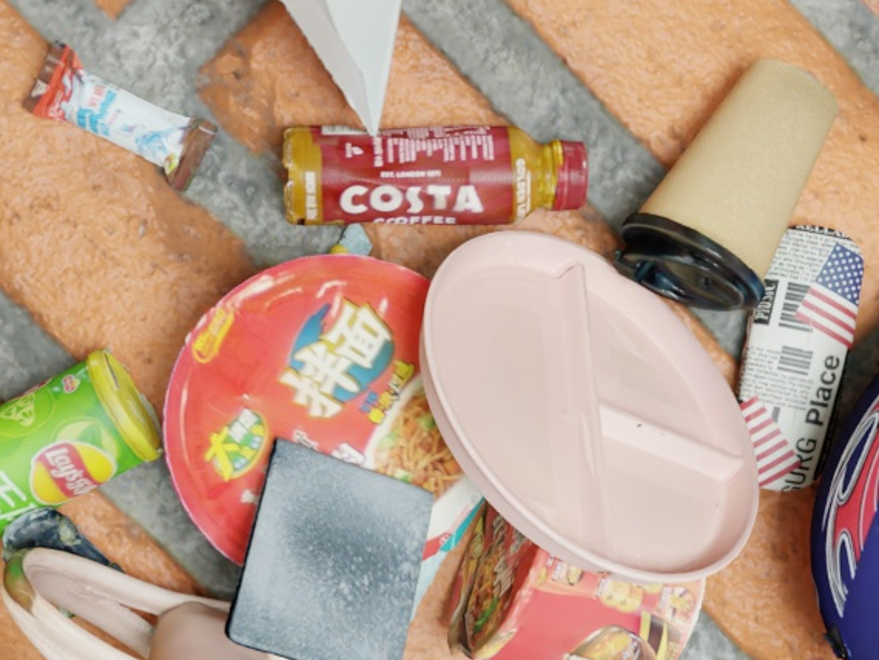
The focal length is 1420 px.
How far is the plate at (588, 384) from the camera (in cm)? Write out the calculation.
Edge pixels: (459, 245), (717, 573)
Physical size ≈ 23.3 cm
Apparent size = sqrt((717 - 459)^2 + (573 - 245)^2) = 417 px
Depth = focal length * physical size / apparent size = 1420 * 23.3 / 417 = 79.3 cm
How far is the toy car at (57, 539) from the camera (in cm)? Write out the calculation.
Edge pixels: (6, 590), (101, 551)
Physical size ≈ 6.0 cm
Apparent size = sqrt((101 - 6)^2 + (590 - 551)^2) = 103 px
Depth = focal length * physical size / apparent size = 1420 * 6.0 / 103 = 82.7 cm
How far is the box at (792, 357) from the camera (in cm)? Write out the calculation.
Edge pixels: (833, 229), (761, 486)
Physical size ≈ 16.3 cm
Apparent size = sqrt((833 - 761)^2 + (486 - 229)^2) = 267 px
Depth = focal length * physical size / apparent size = 1420 * 16.3 / 267 = 86.7 cm
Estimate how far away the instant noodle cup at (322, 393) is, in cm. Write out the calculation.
Edge pixels: (171, 482), (468, 482)
Physical size ≈ 17.2 cm
Apparent size = 468 - 171 = 297 px
Depth = focal length * physical size / apparent size = 1420 * 17.2 / 297 = 82.2 cm
